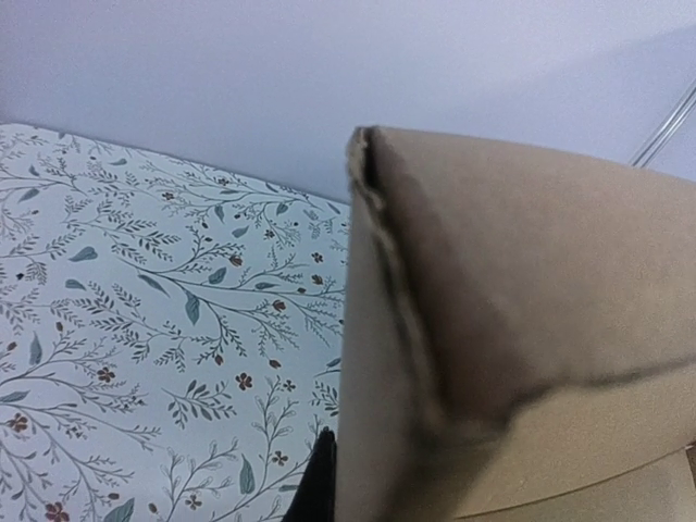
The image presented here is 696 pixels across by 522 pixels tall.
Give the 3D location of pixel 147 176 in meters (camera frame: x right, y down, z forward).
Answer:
(-0.262, -0.105, 0.437)

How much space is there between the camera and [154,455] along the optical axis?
239mm

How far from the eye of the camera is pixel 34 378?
219 mm

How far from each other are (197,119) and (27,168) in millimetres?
242

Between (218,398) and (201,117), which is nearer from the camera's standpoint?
(218,398)

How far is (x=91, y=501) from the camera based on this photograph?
0.613 ft

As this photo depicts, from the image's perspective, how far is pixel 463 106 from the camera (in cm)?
52.5

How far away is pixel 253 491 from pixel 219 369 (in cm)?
11.7

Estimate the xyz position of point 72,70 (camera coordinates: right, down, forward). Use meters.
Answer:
(-0.355, -0.242, 0.352)

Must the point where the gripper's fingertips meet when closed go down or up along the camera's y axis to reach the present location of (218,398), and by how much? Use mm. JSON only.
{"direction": "down", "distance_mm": 75}

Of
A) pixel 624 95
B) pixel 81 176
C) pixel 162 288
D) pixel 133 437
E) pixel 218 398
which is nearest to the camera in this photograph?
pixel 133 437

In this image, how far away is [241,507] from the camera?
0.244m

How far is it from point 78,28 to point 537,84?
67.4 centimetres

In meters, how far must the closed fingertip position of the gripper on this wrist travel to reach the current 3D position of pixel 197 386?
0.253

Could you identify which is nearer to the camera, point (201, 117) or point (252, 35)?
point (252, 35)

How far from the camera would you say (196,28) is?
36.8cm

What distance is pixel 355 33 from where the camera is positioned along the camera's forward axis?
416 millimetres

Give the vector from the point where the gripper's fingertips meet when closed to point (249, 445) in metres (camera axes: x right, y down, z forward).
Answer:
(-0.083, 0.112, 0.194)

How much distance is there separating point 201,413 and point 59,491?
14.2 cm

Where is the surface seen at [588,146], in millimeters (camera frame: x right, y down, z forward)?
(500, -224, 626)

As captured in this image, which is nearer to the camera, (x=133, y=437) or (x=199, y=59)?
(x=133, y=437)

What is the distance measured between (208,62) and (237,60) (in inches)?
1.49

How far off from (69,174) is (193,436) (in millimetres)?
348

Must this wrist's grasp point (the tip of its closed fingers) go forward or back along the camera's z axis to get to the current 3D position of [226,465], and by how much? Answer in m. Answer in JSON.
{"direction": "forward", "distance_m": 0.171}

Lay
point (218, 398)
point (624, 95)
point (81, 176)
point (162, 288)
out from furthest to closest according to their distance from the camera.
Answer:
point (624, 95)
point (81, 176)
point (162, 288)
point (218, 398)

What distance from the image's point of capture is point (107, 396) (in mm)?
249

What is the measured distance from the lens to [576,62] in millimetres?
483
